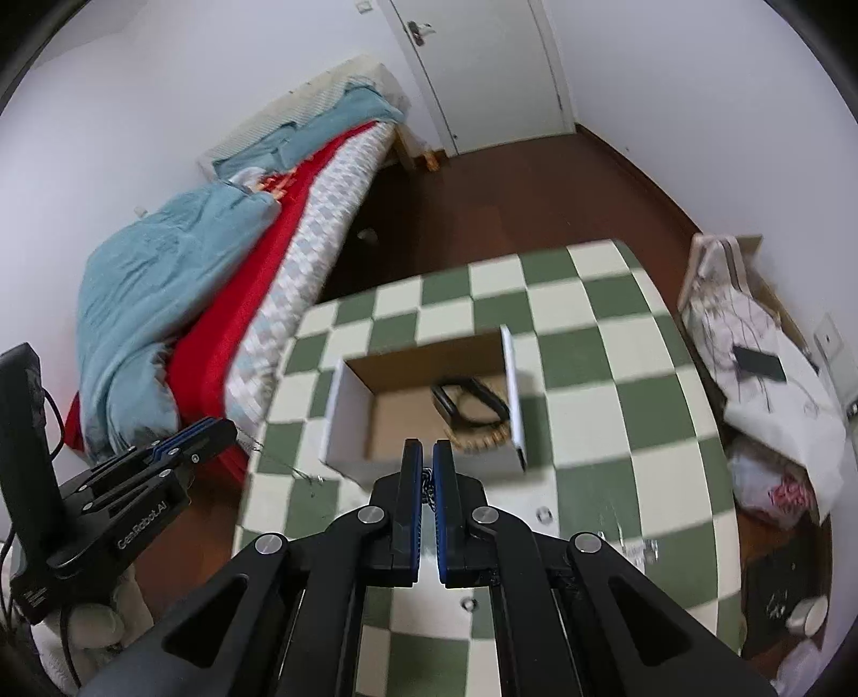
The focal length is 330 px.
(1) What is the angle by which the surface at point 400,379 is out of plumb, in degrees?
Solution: 5 deg.
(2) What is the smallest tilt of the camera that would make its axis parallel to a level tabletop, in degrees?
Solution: 47 deg.
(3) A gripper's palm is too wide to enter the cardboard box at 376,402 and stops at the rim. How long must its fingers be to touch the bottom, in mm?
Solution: 70 millimetres.
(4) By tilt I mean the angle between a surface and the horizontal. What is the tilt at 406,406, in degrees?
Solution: 2 deg.
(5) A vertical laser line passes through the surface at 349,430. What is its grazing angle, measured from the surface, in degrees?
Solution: 1 deg.
